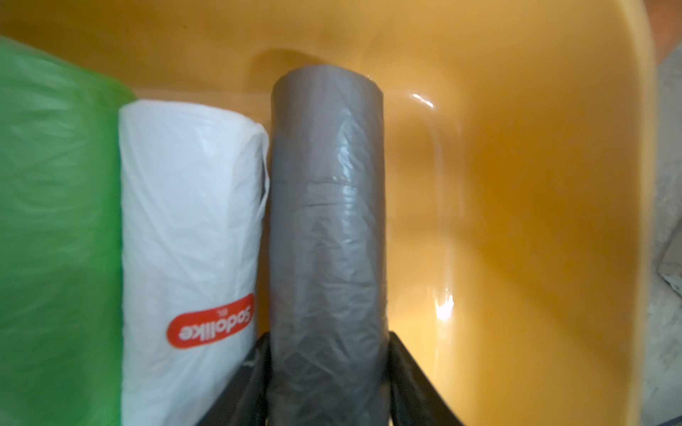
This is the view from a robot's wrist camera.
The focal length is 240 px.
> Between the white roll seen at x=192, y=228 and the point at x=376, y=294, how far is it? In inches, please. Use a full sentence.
Measured in 3D, the distance from the point at x=376, y=294 to the white roll seen at x=192, y=228 is 2.3 inches.
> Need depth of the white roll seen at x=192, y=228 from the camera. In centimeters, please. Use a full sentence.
Along the camera's viewing axis, the white roll seen at x=192, y=228 is 6.8 centimeters out.
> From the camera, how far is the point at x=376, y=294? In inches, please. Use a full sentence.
From the viewpoint of this photo, the point at x=376, y=294 is 3.0 inches away.
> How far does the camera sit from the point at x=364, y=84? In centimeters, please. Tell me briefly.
The point at x=364, y=84 sits 7.9 centimeters from the camera.
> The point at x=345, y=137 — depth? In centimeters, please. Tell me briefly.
The depth of the point at x=345, y=137 is 7.6 centimeters.
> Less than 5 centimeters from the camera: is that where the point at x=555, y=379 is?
Nope
